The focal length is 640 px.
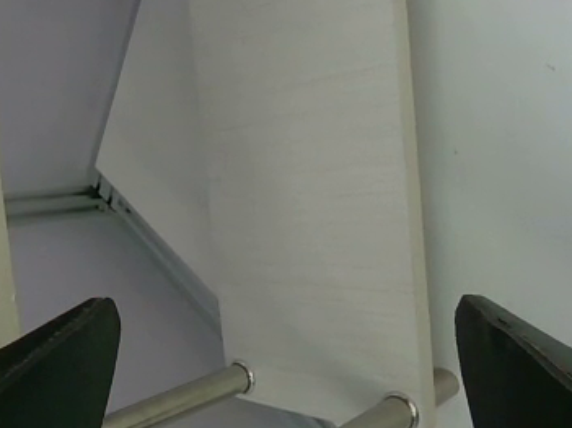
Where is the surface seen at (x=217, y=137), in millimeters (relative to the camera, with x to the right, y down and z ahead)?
(-58, -64, 538)

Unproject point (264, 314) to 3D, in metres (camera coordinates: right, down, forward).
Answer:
(-0.018, 0.083, 0.524)

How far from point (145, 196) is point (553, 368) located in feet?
2.170

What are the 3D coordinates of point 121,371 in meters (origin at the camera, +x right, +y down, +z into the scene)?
(-0.163, 0.156, 0.624)

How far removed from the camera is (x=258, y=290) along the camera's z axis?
1.724 ft

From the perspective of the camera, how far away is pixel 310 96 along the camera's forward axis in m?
0.466

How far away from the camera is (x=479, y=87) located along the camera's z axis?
1.465ft

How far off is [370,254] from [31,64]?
17.72 inches

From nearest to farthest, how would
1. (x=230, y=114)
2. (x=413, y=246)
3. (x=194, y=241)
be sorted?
1. (x=413, y=246)
2. (x=230, y=114)
3. (x=194, y=241)

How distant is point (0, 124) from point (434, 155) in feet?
1.596

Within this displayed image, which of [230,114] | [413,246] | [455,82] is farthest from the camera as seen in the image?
[230,114]

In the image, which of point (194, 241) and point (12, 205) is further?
point (12, 205)

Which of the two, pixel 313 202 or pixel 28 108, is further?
pixel 28 108

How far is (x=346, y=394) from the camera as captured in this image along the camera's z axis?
1.555ft

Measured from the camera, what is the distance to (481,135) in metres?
0.450

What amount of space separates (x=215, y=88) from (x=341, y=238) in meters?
0.172

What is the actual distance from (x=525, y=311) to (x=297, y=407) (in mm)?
193

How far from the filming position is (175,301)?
72.6 centimetres

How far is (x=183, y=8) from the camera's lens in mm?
643

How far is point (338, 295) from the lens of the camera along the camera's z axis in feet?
1.537

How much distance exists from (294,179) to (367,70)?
10.1 centimetres

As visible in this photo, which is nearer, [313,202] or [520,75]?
[520,75]

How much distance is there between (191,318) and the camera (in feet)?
2.331
